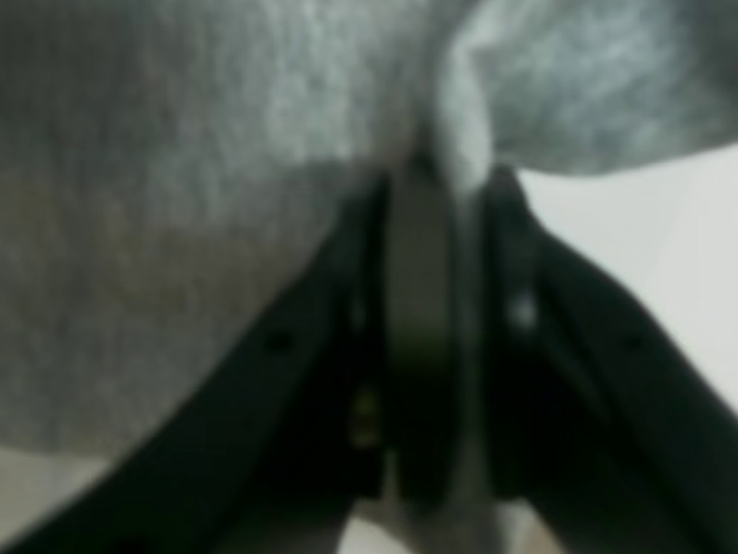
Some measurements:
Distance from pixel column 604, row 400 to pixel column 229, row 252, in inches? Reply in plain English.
Estimated: 2.7 in.
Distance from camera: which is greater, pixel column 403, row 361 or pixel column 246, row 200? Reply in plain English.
Pixel column 246, row 200 lies farther out.
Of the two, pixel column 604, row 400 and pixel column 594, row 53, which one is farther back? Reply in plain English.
The farther one is pixel column 594, row 53.
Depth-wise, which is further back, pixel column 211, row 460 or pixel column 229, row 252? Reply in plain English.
pixel column 229, row 252
